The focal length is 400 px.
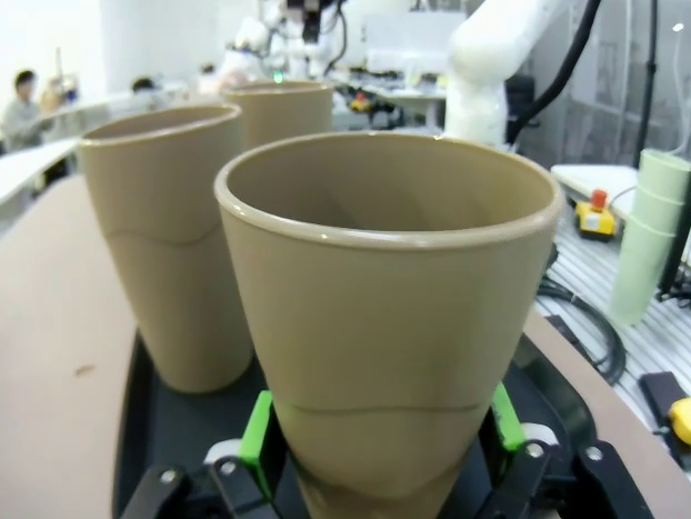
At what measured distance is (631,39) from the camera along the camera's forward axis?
6.784 feet

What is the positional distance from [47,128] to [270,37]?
89.82 inches

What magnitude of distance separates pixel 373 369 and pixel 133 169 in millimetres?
135

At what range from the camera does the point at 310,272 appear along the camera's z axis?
0.212 ft

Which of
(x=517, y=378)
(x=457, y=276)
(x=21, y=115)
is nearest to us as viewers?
(x=457, y=276)

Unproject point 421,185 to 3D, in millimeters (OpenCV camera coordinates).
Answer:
(23, -22, 120)

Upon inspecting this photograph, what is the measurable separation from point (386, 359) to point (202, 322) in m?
0.159

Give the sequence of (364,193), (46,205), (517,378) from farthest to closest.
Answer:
(46,205) → (517,378) → (364,193)

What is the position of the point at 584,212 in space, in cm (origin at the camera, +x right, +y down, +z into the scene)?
(50.0, -9.9, 74.7)

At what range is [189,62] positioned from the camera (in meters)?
4.089

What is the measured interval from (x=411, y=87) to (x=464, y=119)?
156.3 centimetres

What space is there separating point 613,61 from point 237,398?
334.8 centimetres

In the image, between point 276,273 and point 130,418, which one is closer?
point 276,273

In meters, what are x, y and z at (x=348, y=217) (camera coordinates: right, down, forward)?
(0.001, -0.013, 0.125)

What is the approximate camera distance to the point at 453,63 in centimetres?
60.9

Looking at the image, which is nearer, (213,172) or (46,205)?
(213,172)

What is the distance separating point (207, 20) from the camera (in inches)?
154.66

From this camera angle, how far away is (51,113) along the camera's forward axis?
8.141 ft

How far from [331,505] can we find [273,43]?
2297 millimetres

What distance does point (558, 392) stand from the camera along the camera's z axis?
21.9 centimetres

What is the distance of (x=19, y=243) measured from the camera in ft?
1.384

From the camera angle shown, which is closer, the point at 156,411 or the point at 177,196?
the point at 177,196

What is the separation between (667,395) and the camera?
0.360 metres
